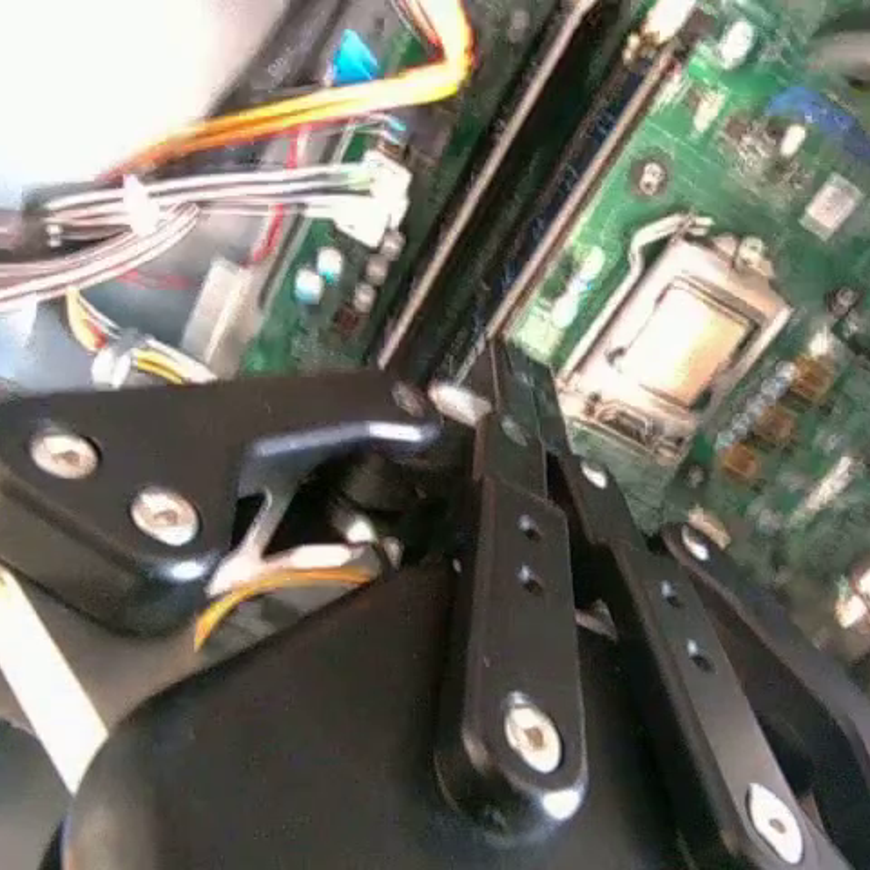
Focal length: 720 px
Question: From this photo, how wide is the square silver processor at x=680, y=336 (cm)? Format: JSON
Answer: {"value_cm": 6.5}

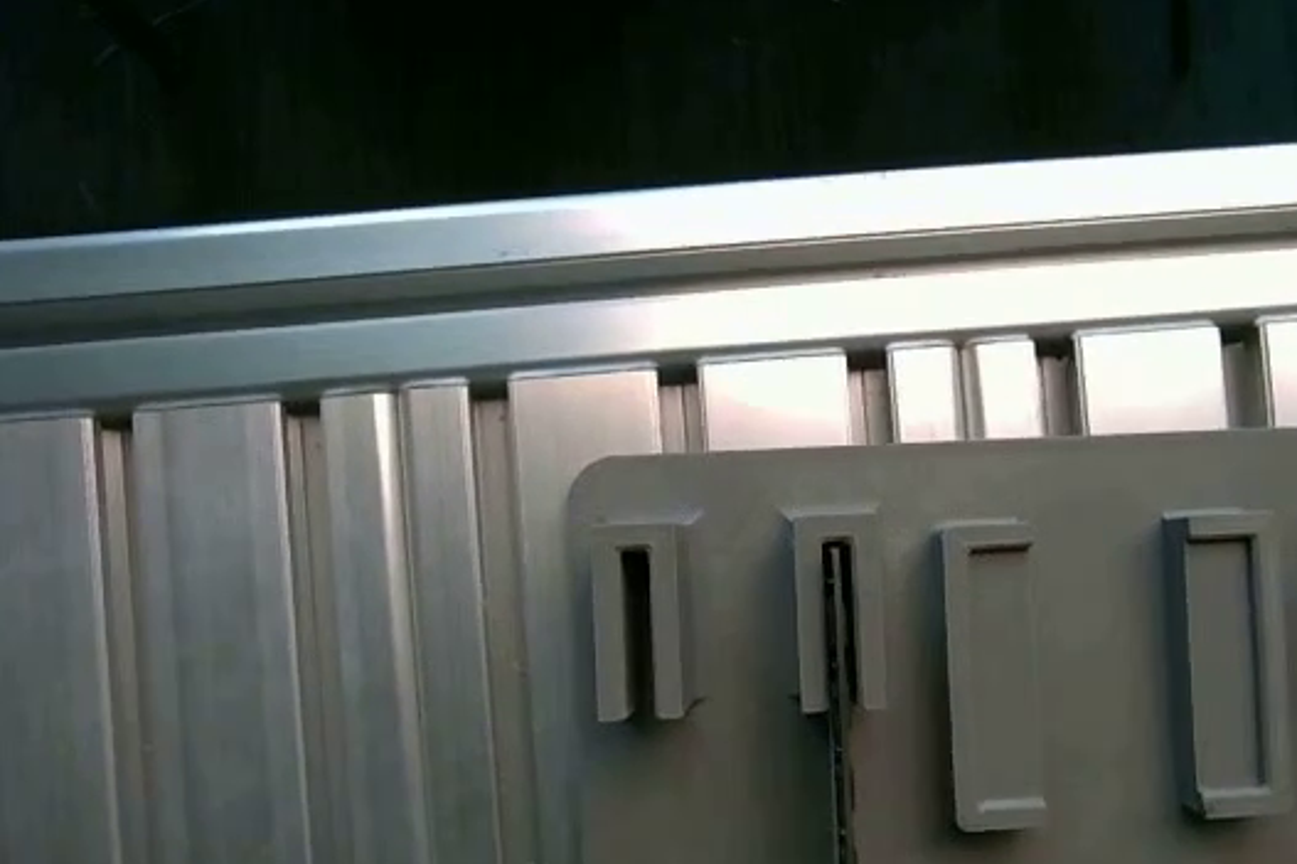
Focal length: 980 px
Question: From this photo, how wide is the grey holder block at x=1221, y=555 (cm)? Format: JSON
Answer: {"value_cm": 2.1}

